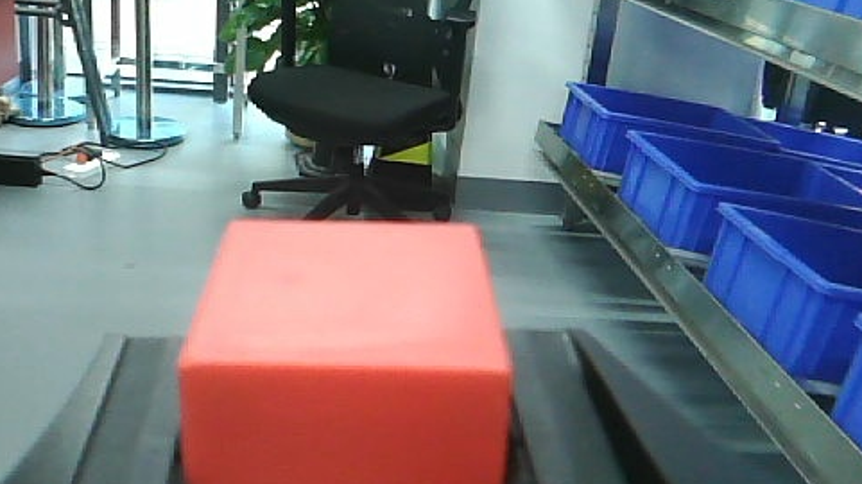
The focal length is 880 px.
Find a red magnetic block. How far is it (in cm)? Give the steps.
Pixel: (344, 363)
Edge pixels: (183, 414), (508, 414)
Size in pixels = 508 - 183 = 325 px
Physical size: about 3.1 cm
Distance from the camera = focal length * physical size / size in pixels = 880 * 3.1 / 325 = 8.4 cm
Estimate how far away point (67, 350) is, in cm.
195.4
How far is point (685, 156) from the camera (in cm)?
203.0
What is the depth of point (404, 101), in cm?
244.9
